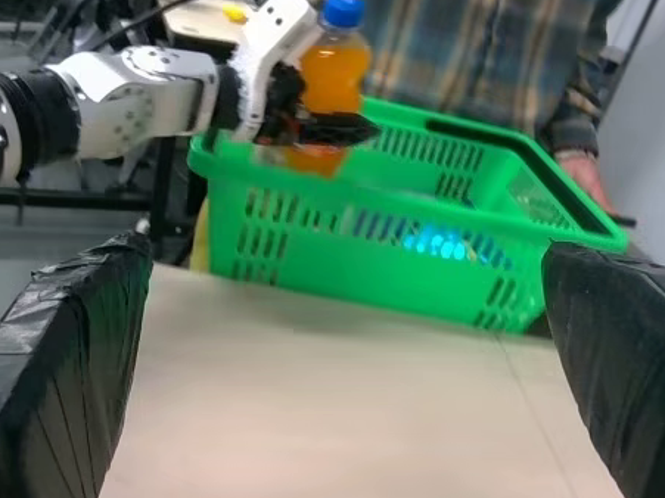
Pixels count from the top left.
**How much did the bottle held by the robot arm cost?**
The photo can't tell its price.

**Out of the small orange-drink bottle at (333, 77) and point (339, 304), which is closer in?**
small orange-drink bottle at (333, 77)

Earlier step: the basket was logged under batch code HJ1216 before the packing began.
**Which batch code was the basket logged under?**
HJ1216

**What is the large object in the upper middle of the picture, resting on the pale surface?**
It is a green plastic basket with slotted sides.

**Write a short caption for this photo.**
A robot arm holds a bottle of orange liquid over a green plastic basket while a person in a plaid shirt stands behind it.

